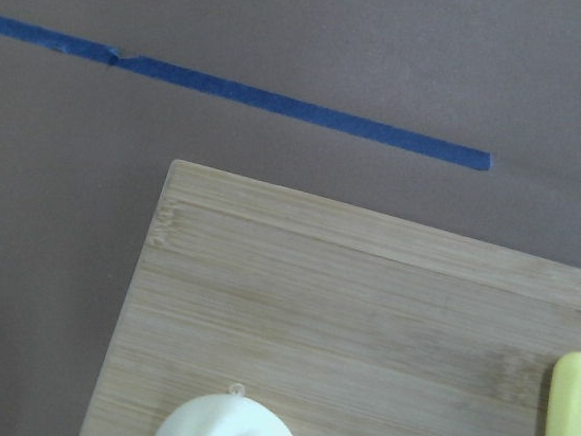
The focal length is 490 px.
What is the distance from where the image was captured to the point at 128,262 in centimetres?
22.9

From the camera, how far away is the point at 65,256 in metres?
0.229

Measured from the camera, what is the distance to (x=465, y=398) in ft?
0.689

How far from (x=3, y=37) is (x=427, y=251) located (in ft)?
0.778

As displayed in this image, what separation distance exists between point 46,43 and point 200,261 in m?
0.143

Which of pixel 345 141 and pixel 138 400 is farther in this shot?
pixel 345 141

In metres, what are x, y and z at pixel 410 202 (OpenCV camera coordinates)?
(0.059, -0.007, 0.242)

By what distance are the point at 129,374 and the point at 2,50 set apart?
177 mm

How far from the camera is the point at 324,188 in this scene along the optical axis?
0.791 feet

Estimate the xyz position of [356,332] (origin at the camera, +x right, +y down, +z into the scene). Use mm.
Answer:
(29, 50, 214)

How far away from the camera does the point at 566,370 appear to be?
206 millimetres

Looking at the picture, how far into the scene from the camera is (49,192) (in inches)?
9.24

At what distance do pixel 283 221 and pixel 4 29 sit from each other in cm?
17.7

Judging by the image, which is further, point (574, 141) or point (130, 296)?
point (574, 141)

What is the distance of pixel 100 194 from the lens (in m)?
0.235

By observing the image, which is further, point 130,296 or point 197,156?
point 197,156

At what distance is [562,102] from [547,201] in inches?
2.14

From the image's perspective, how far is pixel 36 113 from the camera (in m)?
0.242

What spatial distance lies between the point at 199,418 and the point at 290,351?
0.049 metres

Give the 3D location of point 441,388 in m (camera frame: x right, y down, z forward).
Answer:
(0.065, 0.073, 0.211)

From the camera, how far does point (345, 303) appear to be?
216mm
